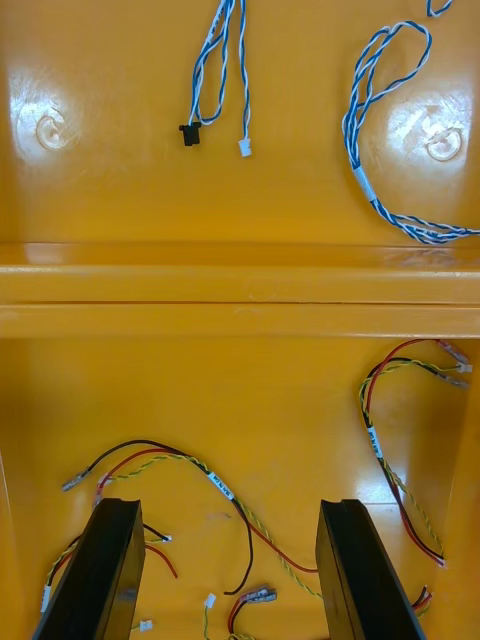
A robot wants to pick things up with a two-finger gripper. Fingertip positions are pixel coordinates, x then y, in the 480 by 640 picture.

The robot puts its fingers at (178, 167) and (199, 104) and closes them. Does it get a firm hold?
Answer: No

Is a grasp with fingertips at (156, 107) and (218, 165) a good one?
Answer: Yes

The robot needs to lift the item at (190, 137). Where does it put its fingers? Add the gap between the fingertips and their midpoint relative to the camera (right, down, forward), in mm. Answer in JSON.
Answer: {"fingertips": [[147, 111], [232, 153]], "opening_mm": 47, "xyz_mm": [-21, -96, 202]}

